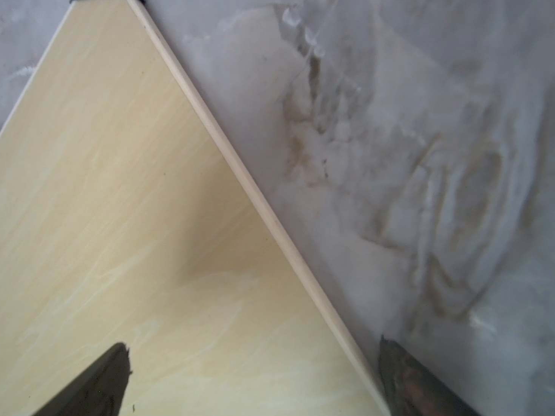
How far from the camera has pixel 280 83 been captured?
10.6 cm

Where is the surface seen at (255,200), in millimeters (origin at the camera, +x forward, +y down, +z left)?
(111, -3, 10)

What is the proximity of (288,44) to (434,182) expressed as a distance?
0.074 m

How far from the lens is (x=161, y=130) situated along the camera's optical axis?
0.122 metres

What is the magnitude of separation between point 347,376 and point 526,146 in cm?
9.4

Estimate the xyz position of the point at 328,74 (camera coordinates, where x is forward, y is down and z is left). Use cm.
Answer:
(10.1, -4.8, -1.9)

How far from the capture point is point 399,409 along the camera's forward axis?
8.7 centimetres

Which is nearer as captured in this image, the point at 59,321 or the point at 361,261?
the point at 361,261

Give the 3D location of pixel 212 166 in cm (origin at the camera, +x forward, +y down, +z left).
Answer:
(11.5, -1.8, 3.1)

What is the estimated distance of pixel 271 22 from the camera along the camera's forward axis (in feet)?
0.348

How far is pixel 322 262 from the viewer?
0.105 m

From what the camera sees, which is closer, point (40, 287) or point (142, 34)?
point (142, 34)

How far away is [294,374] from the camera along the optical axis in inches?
4.19

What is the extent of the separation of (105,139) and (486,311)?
0.603 feet

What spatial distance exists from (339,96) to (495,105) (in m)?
0.048

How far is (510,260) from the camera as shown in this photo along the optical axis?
88 mm

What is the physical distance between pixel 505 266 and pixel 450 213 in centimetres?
2.2

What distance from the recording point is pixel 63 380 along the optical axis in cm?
15.4

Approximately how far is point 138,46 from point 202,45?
3.9 centimetres

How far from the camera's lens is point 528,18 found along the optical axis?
0.275ft

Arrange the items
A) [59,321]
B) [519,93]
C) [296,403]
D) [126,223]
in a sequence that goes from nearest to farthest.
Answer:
[519,93]
[296,403]
[126,223]
[59,321]

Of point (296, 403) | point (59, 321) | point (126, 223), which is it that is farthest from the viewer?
point (59, 321)

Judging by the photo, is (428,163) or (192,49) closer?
(428,163)
